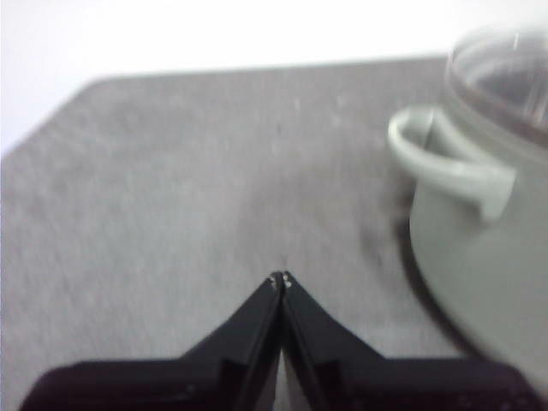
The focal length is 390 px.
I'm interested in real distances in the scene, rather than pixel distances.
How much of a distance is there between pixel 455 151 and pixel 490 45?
0.396 ft

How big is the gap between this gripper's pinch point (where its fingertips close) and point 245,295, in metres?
0.151

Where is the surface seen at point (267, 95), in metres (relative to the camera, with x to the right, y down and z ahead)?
(-0.020, -0.174, 0.612)

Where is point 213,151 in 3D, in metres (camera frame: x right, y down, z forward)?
(-0.080, -0.065, 0.464)

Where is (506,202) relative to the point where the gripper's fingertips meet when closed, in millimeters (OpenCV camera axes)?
(99, -28, 38)

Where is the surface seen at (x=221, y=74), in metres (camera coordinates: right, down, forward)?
(-0.108, -0.242, 0.713)

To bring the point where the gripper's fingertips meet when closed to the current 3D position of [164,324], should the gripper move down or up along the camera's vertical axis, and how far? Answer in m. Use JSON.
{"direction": "down", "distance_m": 0.052}

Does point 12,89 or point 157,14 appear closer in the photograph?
point 157,14

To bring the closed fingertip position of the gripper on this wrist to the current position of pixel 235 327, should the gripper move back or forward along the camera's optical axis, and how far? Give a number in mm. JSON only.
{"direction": "back", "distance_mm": 41}

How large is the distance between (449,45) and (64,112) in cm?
67.8

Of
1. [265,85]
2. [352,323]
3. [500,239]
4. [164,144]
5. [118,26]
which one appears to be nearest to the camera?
[500,239]

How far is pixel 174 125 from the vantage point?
1.760 ft

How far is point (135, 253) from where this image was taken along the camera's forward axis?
320 millimetres

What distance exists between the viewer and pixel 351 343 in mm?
84

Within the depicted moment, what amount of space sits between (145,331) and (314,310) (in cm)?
19.3

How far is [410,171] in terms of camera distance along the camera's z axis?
0.184 m

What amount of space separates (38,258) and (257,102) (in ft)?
1.226

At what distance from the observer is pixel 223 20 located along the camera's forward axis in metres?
0.693

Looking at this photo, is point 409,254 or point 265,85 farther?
point 265,85

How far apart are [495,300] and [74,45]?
77.9cm

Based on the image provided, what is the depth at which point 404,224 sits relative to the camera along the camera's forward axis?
0.332m

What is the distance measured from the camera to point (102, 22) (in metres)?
0.688

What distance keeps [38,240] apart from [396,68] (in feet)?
1.964

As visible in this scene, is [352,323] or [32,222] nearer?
[352,323]

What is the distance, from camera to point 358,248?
311mm

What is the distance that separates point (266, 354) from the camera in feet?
0.321

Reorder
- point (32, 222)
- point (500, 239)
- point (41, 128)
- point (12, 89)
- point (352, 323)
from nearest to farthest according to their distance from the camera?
point (500, 239)
point (352, 323)
point (32, 222)
point (41, 128)
point (12, 89)
